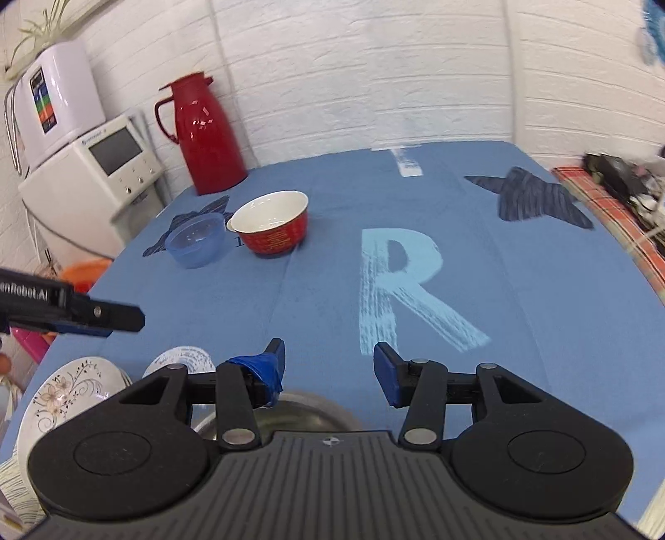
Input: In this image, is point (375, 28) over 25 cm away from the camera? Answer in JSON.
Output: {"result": true}
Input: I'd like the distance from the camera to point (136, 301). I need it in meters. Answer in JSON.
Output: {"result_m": 0.400}
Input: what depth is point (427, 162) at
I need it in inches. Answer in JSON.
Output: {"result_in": 23.1}
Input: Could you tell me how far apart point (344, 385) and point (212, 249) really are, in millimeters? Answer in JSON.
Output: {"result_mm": 288}
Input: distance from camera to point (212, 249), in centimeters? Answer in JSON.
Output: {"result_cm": 42.7}
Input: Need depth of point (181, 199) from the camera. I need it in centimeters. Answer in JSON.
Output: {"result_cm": 73.0}
